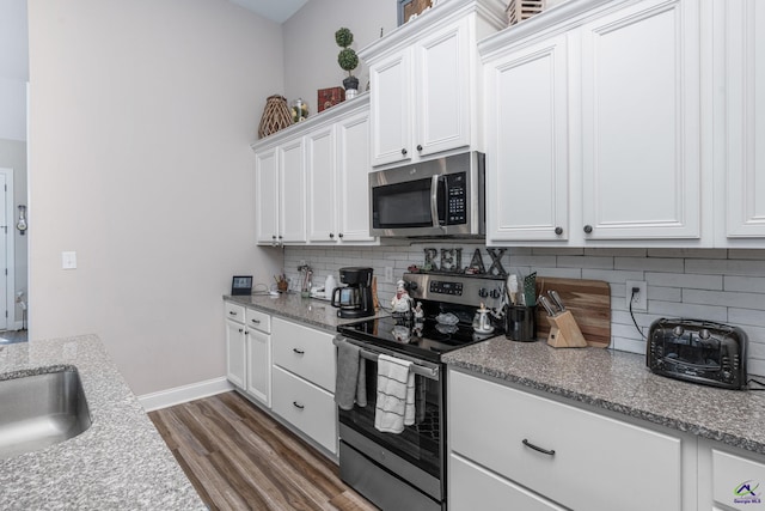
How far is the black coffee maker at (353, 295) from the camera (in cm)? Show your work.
Endpoints: (353, 266), (353, 317)
True size ≈ 32.3 cm
Size in pixels = 317 − 266 = 51 px
Focal length ≈ 400 px
Distance = focal length × true size ÷ size in pixels = 400 × 32.3 ÷ 51 = 253.3 cm
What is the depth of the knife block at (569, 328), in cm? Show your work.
Endpoints: (546, 342), (587, 342)
True size ≈ 17.0 cm
Size in pixels = 587 − 546 = 41 px
Distance = focal length × true size ÷ size in pixels = 400 × 17.0 ÷ 41 = 165.9 cm
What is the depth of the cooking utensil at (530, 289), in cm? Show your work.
Endpoints: (530, 273), (531, 306)
True size ≈ 15.2 cm
Size in pixels = √((531 − 530)² + (306 − 273)²) = 33 px
Distance = focal length × true size ÷ size in pixels = 400 × 15.2 ÷ 33 = 184.2 cm
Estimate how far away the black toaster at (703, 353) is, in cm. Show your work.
Endpoints: (646, 342), (747, 359)
True size ≈ 32.8 cm
Size in pixels = √((747 − 646)² + (359 − 342)²) = 102 px
Distance = focal length × true size ÷ size in pixels = 400 × 32.8 ÷ 102 = 128.6 cm
